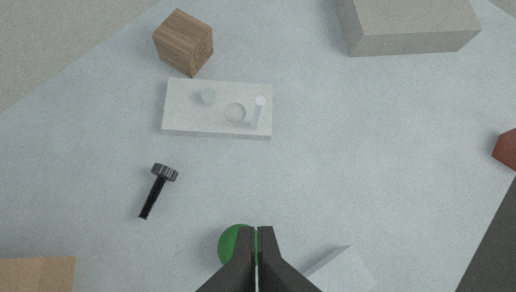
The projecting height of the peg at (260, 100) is 6.6 centimeters.
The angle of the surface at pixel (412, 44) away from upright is 0 deg.
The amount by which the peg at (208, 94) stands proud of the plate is 1.4 centimeters.
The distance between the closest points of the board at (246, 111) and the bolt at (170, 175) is 4.2 centimeters.
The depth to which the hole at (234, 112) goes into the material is 0.5 centimeters.
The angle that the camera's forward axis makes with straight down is 21 deg.
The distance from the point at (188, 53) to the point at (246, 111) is 9.6 centimeters.
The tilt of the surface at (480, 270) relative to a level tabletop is 90 deg.
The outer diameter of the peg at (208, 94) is 1.9 centimeters.
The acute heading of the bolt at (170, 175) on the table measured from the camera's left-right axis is 70 deg.
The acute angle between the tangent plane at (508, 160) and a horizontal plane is 90 deg.
